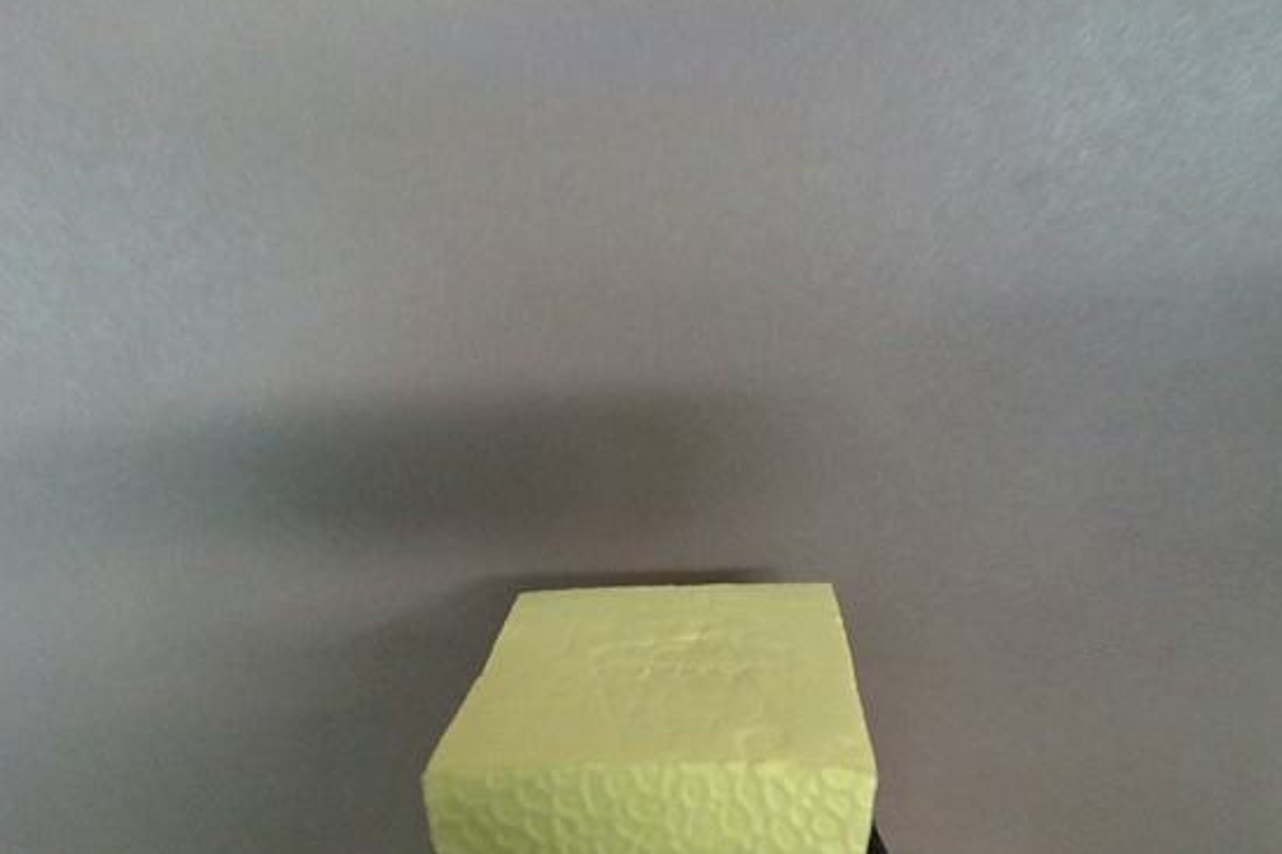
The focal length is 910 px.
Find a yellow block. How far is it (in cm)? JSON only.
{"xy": [648, 785], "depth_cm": 11.1}
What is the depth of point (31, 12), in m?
0.190
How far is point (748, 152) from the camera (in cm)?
18.7
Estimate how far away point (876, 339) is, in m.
0.194
